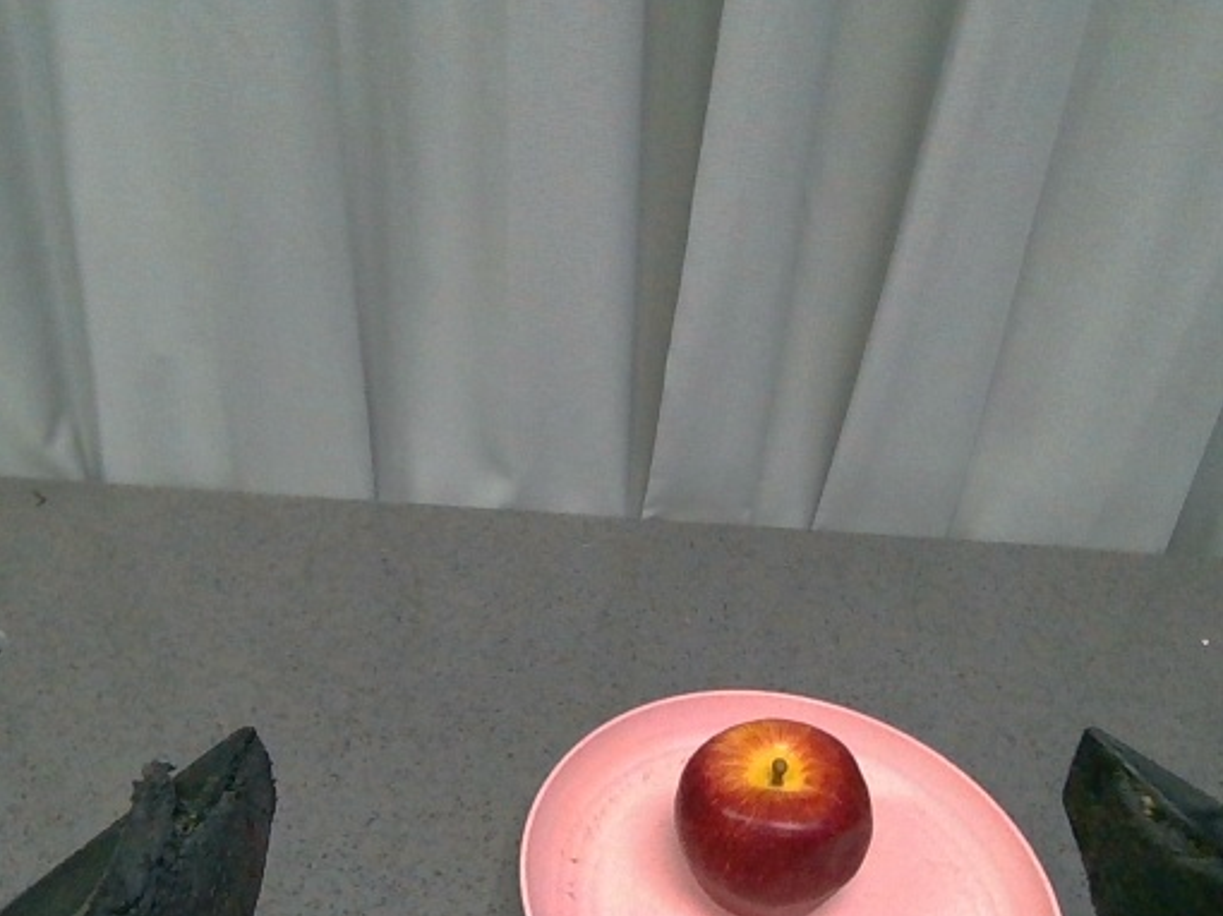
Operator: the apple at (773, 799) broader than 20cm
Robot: no
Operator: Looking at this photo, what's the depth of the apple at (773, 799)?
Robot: 0.375m
